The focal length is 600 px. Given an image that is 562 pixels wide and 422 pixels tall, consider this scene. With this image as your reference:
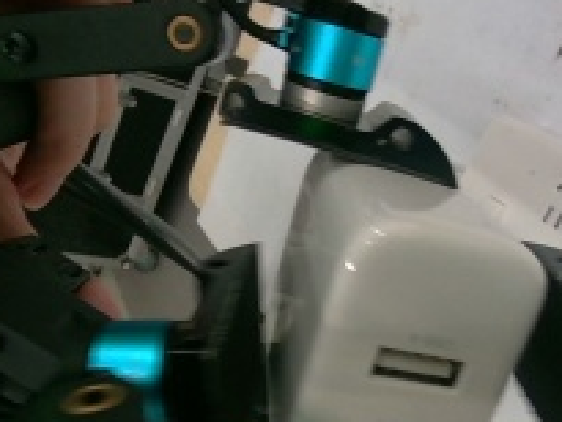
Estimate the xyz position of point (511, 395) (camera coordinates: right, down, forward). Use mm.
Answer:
(112, 90, 277)

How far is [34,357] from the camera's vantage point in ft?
0.397

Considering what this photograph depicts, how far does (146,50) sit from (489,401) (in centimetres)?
8.6

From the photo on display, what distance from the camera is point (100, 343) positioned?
0.087m

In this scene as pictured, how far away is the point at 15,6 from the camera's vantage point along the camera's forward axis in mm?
124

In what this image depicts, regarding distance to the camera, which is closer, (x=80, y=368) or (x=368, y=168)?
(x=80, y=368)

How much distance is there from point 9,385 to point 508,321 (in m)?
0.105

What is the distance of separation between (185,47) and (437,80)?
0.283 m

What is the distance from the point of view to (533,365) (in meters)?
0.109

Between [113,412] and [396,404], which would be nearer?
[113,412]

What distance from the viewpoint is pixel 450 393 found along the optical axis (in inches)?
3.78

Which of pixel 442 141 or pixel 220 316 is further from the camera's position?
pixel 442 141

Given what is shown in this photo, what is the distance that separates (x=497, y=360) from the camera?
8.2 cm

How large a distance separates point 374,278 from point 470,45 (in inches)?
11.26

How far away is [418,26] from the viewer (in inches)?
15.09

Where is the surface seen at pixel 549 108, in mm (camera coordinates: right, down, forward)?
(135, -51, 293)

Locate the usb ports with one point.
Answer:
(418, 368)

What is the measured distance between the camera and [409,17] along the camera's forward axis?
391 millimetres
